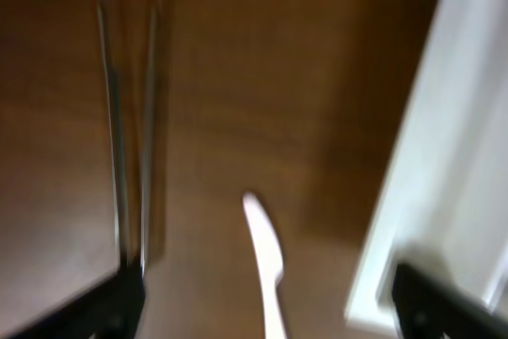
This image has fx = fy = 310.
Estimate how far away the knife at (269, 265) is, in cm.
28.4
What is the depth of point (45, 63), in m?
0.24
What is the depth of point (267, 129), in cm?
24.5
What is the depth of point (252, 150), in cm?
24.9
